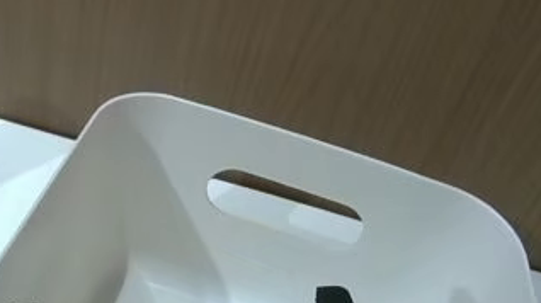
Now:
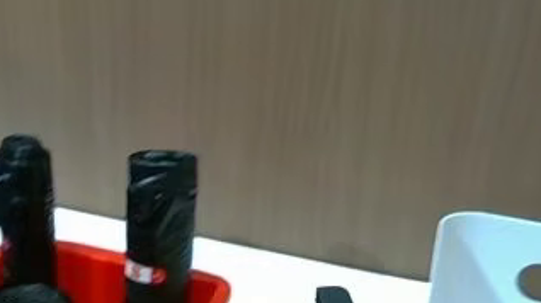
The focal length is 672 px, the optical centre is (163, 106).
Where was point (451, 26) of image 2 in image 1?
out of view
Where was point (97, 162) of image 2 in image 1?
out of view
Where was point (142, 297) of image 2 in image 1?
out of view
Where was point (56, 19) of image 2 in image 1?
out of view
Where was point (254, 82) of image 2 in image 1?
out of view
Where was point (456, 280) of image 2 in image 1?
[126, 181]
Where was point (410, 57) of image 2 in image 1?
out of view
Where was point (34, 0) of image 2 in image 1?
out of view
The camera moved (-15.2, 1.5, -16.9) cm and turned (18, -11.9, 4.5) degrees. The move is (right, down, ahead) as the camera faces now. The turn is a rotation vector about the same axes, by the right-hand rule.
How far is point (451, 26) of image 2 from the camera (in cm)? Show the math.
In image 1: out of view, so can't triangulate
Estimated depth ~ 51.0 cm
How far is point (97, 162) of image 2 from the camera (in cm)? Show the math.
In image 1: out of view, so can't triangulate
Estimated depth ~ 66.9 cm
